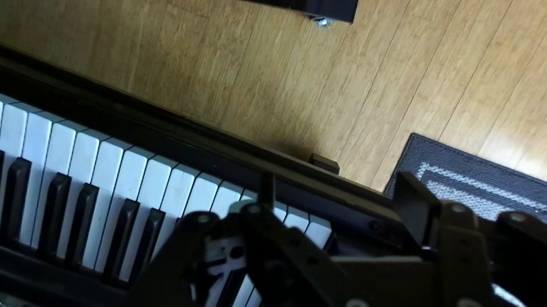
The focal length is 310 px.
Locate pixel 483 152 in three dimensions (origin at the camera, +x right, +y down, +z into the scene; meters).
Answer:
(0.667, -0.005, 1.006)

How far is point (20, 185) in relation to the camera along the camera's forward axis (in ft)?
0.987

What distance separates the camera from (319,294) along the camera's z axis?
72mm

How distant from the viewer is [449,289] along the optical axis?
73 millimetres

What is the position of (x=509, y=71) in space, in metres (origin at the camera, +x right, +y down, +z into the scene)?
(0.705, -0.251, 0.945)

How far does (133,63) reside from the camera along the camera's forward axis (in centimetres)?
101.5

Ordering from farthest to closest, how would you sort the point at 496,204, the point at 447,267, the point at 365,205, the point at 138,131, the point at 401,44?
the point at 496,204 > the point at 401,44 > the point at 365,205 > the point at 138,131 > the point at 447,267

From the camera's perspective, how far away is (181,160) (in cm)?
30.9

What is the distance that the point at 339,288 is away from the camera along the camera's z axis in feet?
0.242

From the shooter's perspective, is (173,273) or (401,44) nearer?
(173,273)

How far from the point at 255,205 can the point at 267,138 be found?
36.36 inches

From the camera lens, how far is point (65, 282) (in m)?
0.312

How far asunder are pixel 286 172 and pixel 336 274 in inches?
10.05

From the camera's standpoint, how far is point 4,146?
29.7cm

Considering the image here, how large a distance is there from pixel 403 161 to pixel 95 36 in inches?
41.91

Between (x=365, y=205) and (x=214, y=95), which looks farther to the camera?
(x=214, y=95)

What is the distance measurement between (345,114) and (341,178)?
670 millimetres

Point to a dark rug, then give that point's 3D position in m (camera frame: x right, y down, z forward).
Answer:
(483, 187), at (0.681, 0.108, 1.028)
